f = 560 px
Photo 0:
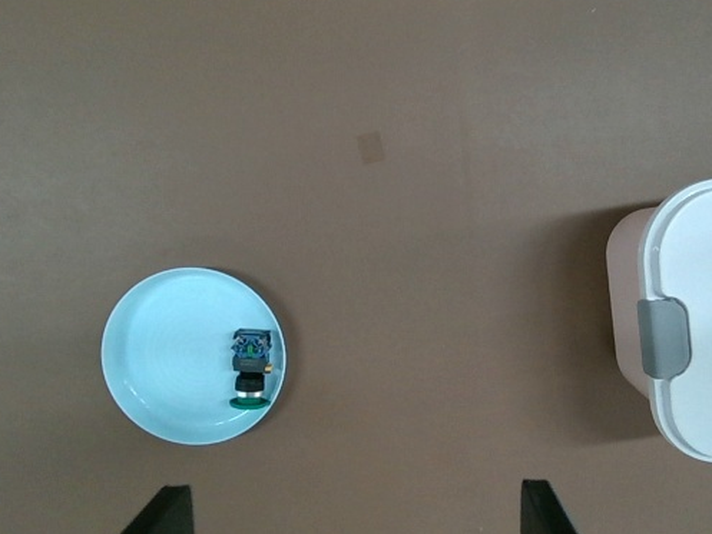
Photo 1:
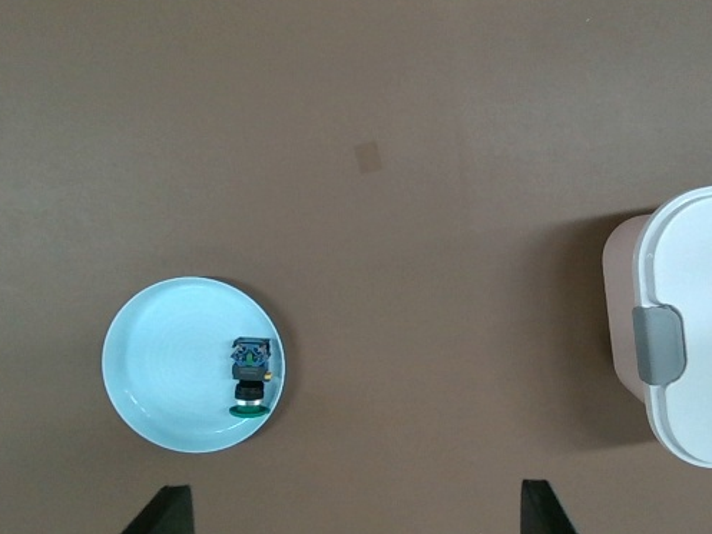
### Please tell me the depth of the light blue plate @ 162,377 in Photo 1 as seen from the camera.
595 millimetres.

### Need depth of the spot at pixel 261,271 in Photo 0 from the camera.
583 millimetres.

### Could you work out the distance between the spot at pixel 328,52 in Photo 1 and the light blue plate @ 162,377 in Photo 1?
378 millimetres.

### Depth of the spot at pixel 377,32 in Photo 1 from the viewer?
566 millimetres.

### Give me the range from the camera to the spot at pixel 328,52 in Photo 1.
569 millimetres.

